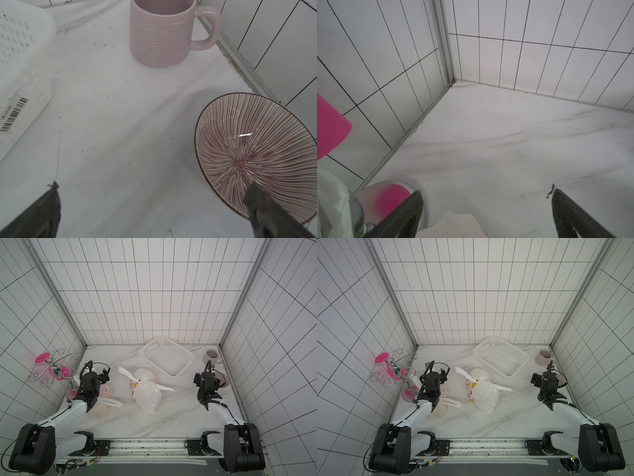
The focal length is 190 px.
Guess how far the striped plate near (246, 135) is from the lens. (Unit: meters) Number only.
Answer: 0.217
How far do I shift left or right to line up with the striped plate near (246, 135), in meters?
Answer: right: 0.105
